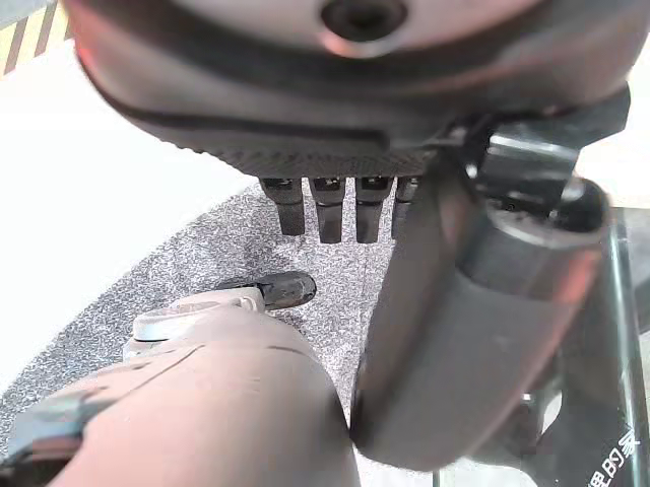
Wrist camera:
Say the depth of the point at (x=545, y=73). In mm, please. 47 millimetres.
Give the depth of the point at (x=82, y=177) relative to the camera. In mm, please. 506 millimetres.
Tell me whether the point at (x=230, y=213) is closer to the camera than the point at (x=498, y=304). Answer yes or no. No.
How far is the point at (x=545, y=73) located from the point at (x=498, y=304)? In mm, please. 37 millimetres.
